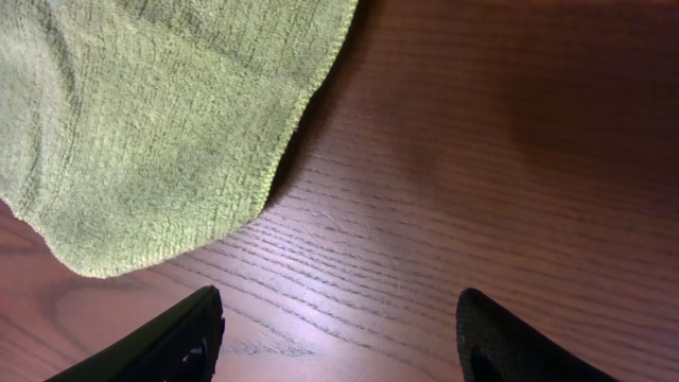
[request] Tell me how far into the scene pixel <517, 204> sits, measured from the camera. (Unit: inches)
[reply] Approximately 5.8 in.
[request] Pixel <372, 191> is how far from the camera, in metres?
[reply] It's 0.162 m away.
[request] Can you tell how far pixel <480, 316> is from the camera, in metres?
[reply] Approximately 0.086 m.
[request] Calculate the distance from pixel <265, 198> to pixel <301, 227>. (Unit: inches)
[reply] About 0.9 in apart.
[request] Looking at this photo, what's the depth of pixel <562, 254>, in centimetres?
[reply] Roughly 14.5 cm from the viewpoint.
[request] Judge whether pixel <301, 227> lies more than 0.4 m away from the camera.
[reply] No
